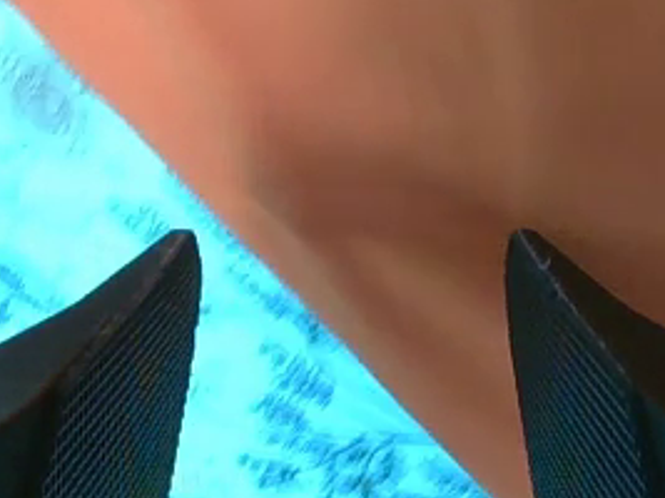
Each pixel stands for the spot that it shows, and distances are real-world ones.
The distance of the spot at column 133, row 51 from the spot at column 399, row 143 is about 54 millimetres.
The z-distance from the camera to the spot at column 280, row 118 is 167 millimetres.
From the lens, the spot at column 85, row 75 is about 185 millimetres away.
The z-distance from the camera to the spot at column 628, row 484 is 83 millimetres.
